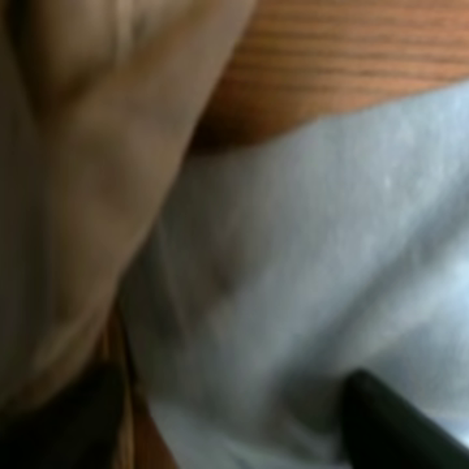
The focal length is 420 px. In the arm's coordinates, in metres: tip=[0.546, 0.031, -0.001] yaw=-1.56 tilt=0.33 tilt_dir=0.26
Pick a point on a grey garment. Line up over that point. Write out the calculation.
Grey garment: pixel (412, 245)
Going straight down, the gripper lands at: (233, 376)
Offset right in the image ≈ 0.038 m
Offset up in the image ≈ 0.033 m
Image right, in the arm's axes = (cos(yaw), sin(yaw)) = (cos(-1.56), sin(-1.56)) = (0.011, -1.000)
Image up, in the arm's axes = (-sin(yaw), cos(yaw)) = (1.000, 0.011)
Move = offset right · image right + offset up · image up = 0.038 · (0.011, -1.000) + 0.033 · (1.000, 0.011) = (0.033, -0.038) m
Goal = tip + move = (0.546, 0.031) + (0.033, -0.038) = (0.579, -0.007) m
Length of the move = √(0.033² + (-0.038)²) = 0.050 m
Lined up before moving (within 0.02 m)? 0.050 ≥ 0.02, so no
